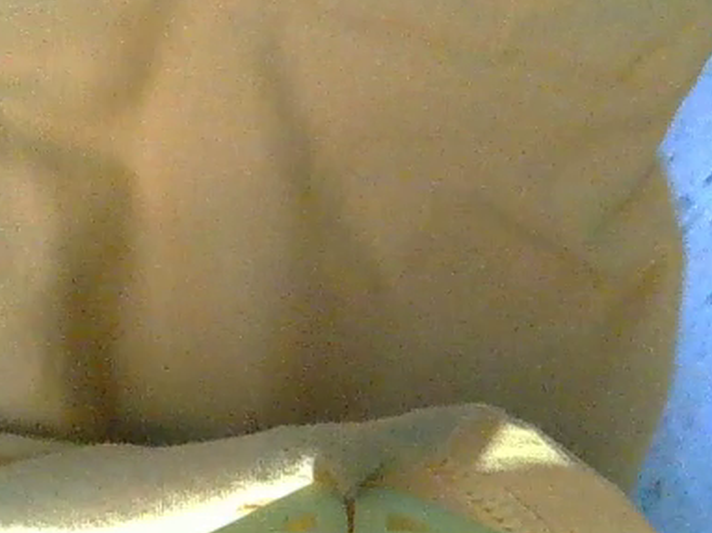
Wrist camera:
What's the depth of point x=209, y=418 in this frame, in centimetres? Around 19.4 centimetres
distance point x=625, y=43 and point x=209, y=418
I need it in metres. Around 0.138 metres
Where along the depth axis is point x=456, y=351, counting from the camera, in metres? Around 0.177 metres
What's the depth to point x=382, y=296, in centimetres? Around 18.1 centimetres
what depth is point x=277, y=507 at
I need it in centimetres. Around 8.3 centimetres
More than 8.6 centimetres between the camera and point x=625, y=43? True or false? True
